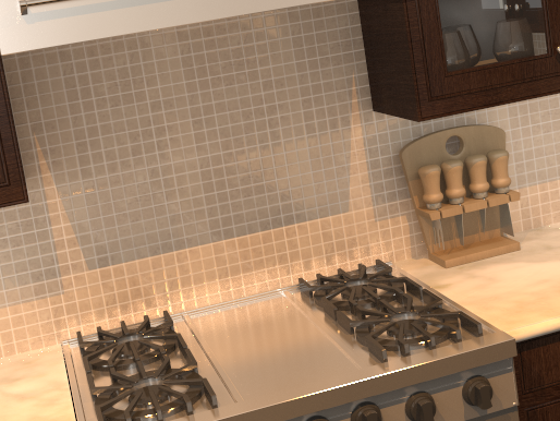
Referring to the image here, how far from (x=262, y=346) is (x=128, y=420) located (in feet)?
1.42

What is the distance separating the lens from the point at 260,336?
232 cm

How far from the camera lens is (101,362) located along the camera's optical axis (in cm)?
227

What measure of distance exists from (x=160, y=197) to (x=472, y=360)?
0.90 metres

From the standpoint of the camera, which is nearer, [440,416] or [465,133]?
[440,416]

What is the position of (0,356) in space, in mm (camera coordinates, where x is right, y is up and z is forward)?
(-699, -361, 2445)

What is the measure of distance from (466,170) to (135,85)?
931mm

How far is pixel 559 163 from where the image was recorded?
2796mm

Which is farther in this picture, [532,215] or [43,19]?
[532,215]

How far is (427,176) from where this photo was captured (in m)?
2.54

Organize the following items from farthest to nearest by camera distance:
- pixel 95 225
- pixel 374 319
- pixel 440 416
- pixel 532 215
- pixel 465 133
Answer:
pixel 532 215, pixel 465 133, pixel 95 225, pixel 374 319, pixel 440 416

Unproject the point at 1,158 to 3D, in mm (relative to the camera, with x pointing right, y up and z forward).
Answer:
(-600, 112, 2064)

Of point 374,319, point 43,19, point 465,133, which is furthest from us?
point 465,133

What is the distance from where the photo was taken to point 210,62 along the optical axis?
245 centimetres

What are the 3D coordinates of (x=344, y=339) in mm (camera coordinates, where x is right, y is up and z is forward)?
(146, -289, 2218)

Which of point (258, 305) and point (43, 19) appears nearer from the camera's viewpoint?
point (43, 19)

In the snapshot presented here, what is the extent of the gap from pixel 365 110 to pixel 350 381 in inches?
34.2

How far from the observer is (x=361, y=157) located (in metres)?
2.62

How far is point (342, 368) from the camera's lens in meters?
2.07

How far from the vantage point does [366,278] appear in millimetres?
2572

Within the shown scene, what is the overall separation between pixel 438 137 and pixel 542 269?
1.43 ft

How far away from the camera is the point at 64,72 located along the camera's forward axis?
235cm

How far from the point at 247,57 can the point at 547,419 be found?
113 cm
